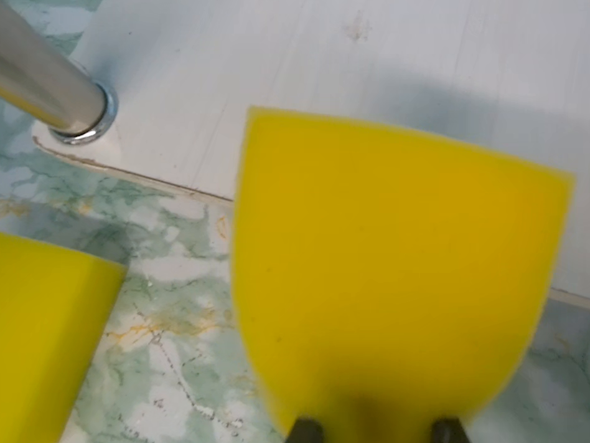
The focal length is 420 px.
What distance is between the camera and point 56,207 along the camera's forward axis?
10.85 inches

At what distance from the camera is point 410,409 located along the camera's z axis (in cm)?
8.3

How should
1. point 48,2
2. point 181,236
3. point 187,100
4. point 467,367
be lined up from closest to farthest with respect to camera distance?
point 467,367 → point 187,100 → point 181,236 → point 48,2

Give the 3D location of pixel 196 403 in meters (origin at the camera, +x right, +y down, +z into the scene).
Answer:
(-0.045, 0.083, 0.229)

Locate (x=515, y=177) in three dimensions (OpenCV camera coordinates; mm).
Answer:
(46, -9, 80)

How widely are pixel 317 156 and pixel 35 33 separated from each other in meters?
0.137

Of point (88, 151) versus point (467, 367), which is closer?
point (467, 367)

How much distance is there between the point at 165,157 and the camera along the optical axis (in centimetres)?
19.2

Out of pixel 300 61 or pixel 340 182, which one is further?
pixel 300 61

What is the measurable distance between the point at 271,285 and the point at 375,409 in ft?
0.101

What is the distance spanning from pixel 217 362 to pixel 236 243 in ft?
0.507

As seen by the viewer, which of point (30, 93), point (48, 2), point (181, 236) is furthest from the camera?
point (48, 2)

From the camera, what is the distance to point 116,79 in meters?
0.208

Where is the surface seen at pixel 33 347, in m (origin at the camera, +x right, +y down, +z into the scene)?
(-0.115, 0.052, 0.223)

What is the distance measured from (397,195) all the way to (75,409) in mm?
221

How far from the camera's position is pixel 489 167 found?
8.1 centimetres

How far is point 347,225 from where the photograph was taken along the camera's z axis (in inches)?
3.42

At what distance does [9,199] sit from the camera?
284mm

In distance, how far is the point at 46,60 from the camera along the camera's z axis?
0.173 metres

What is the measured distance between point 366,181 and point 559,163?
0.116 meters

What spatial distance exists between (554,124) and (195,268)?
0.194 metres

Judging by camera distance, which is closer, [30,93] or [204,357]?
[30,93]

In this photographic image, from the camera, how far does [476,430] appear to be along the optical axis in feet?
0.645
